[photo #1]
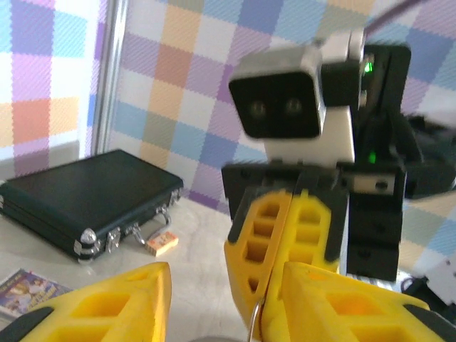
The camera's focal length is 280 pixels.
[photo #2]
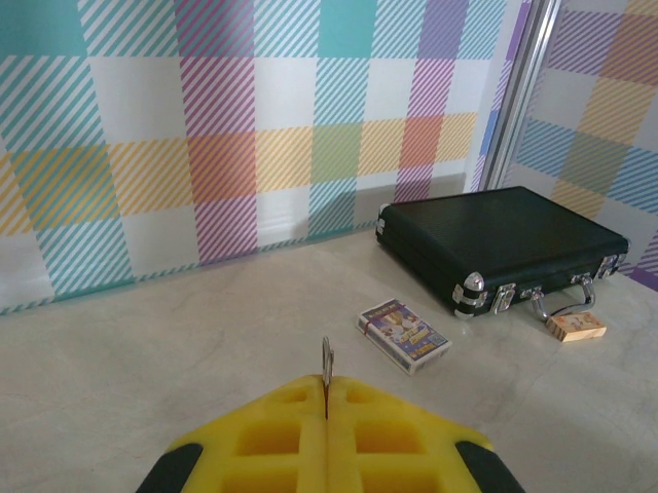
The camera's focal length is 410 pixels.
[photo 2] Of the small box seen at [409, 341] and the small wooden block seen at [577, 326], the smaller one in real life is the small wooden block.
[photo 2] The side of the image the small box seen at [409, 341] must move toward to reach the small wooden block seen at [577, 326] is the right.
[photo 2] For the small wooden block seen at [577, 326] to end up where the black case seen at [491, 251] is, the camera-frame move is 89mm to the left, 88mm up and 30mm forward.
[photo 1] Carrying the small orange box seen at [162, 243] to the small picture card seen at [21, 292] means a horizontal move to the left in the frame.
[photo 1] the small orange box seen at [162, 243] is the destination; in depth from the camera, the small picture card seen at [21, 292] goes farther
